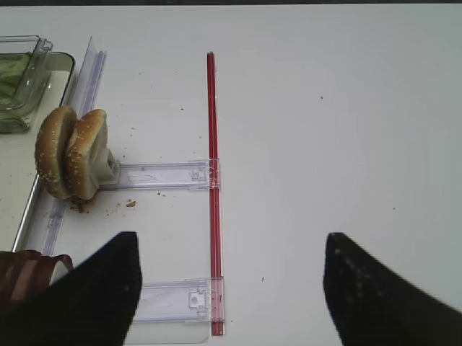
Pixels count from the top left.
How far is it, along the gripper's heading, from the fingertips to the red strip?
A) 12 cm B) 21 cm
B
